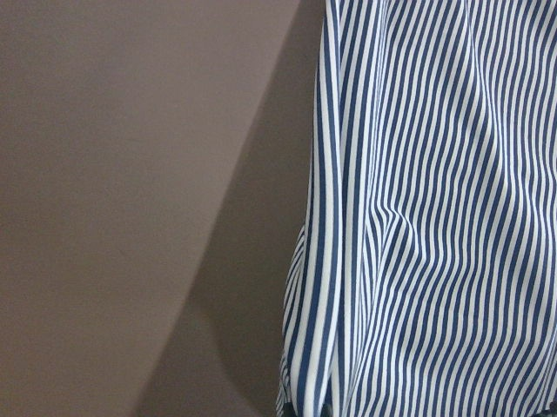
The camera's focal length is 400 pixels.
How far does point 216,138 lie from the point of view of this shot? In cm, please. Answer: 25.1
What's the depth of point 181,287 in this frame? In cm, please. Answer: 23.5
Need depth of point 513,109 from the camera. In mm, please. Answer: 286
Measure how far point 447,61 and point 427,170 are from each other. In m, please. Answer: 0.079
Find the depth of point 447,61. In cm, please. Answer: 27.6
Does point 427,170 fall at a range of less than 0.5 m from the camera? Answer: Yes
